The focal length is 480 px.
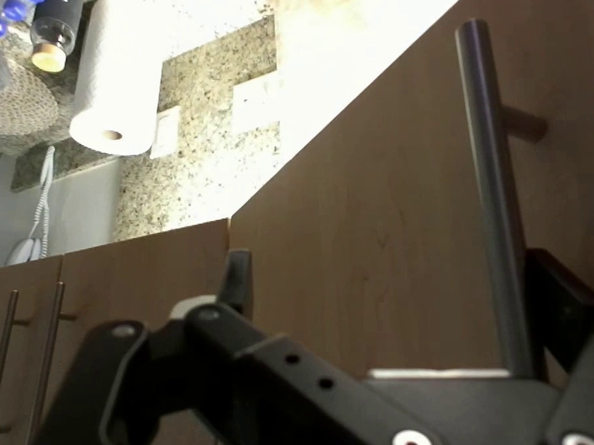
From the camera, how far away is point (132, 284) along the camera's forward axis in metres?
0.559

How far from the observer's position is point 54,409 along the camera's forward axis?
0.279 feet

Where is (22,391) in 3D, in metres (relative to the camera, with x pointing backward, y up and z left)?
(-0.587, -0.206, 0.335)

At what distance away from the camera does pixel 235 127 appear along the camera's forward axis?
98.4 centimetres

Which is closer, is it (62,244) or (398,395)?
(398,395)

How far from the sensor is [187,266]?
20.67 inches

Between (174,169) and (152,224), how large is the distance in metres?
0.126

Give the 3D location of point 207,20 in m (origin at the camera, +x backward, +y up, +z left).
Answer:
(-1.042, 0.439, 0.194)

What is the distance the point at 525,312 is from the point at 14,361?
65.2 centimetres

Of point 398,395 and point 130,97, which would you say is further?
point 130,97

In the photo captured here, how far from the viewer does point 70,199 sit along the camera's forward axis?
3.994 feet

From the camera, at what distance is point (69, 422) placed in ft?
0.269

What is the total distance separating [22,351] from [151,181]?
0.514 meters

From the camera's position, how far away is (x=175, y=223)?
0.986 metres

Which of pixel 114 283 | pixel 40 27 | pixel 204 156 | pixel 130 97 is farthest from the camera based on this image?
pixel 204 156

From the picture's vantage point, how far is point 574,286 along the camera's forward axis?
13.1 cm

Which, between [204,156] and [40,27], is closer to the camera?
[40,27]

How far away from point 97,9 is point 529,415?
110.6 cm

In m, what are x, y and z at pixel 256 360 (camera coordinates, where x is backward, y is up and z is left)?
(-0.091, -0.026, 0.008)

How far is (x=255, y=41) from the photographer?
3.363 ft

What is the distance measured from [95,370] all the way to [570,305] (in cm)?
11.8

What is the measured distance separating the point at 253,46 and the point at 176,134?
0.254 metres

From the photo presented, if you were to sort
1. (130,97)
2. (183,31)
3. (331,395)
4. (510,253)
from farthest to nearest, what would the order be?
(183,31), (130,97), (510,253), (331,395)
